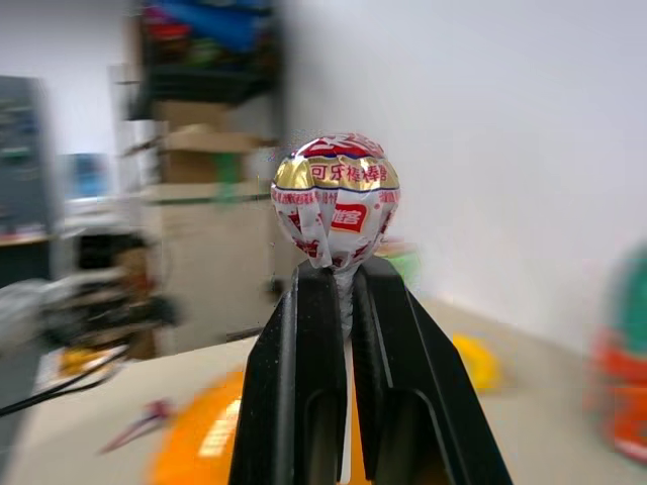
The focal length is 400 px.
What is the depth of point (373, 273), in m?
0.08
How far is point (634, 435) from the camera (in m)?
0.41
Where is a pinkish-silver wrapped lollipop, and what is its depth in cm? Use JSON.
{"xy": [338, 207], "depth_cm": 7.8}
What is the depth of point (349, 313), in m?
0.08
